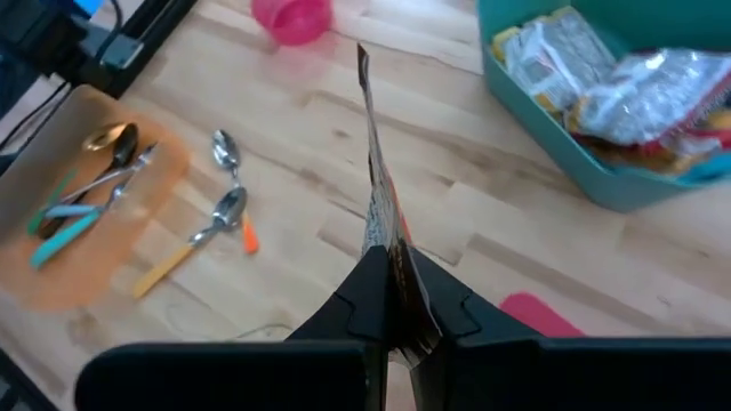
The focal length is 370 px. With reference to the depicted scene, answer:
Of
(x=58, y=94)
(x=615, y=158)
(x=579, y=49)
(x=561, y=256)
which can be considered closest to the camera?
(x=615, y=158)

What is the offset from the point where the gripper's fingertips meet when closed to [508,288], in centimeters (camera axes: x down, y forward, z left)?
(6.7, 26.7, -13.6)

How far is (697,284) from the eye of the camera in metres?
0.34

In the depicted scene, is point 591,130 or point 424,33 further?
point 424,33

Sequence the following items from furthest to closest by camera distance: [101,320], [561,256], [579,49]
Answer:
[101,320], [579,49], [561,256]

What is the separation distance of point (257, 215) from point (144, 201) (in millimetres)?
153

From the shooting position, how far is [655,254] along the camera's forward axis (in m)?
0.36

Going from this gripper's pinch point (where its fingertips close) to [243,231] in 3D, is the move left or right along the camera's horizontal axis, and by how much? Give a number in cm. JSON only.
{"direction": "left", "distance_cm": 15.7}

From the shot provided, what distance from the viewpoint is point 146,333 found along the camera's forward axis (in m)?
0.44

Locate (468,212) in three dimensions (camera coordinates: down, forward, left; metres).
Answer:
(0.010, 0.410, -0.115)

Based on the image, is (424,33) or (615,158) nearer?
(615,158)

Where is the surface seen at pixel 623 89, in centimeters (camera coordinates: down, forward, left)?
(-10.3, 33.6, -23.5)

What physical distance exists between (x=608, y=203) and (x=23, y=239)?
73.7 cm

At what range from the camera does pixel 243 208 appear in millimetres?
466

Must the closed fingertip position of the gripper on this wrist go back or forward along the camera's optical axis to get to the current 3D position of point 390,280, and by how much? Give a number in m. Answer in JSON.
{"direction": "back", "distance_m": 0.024}

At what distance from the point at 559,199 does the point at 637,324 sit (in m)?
0.14

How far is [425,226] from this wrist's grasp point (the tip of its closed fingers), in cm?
31.1

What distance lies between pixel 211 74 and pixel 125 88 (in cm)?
14.8

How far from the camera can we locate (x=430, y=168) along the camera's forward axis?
1.433ft

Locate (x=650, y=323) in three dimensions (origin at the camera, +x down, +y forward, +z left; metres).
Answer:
(0.111, 0.342, -0.265)

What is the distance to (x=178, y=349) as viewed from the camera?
0.04 m

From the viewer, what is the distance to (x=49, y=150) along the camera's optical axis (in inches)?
20.27

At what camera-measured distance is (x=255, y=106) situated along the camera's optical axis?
20.45 inches

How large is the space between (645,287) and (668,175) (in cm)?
11.8

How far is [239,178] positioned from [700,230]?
0.51 m

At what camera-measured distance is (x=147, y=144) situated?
52.7 cm
